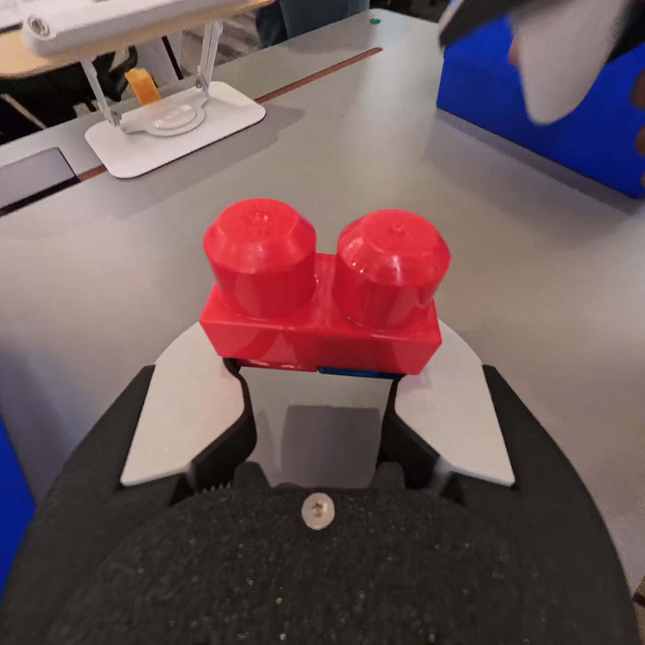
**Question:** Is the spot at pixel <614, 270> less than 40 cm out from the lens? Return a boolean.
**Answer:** True

